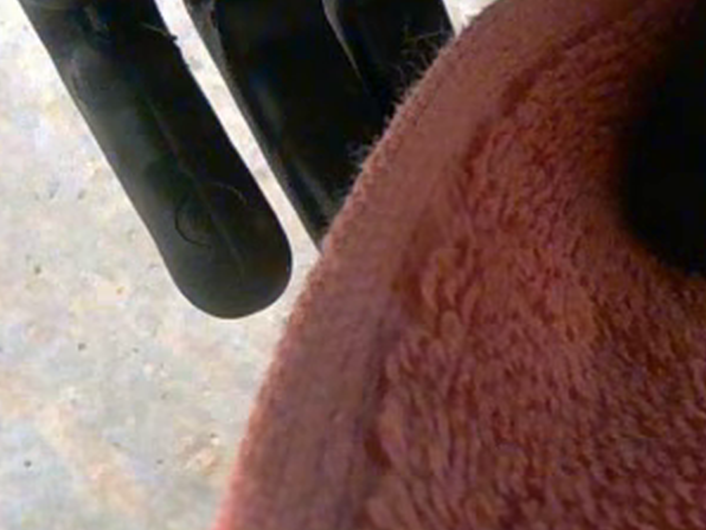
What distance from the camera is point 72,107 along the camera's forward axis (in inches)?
27.01

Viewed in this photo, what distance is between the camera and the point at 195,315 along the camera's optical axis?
0.655 metres

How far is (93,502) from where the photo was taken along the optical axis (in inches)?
24.88

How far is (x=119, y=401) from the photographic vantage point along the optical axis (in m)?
0.645

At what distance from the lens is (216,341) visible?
650 millimetres

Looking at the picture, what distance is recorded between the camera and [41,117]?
2.252ft

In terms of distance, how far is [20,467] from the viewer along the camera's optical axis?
0.638 meters

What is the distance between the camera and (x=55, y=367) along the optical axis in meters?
0.651

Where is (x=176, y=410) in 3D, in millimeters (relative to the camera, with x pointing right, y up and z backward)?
(-116, -98, -642)

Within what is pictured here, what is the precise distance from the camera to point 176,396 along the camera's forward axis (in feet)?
2.112
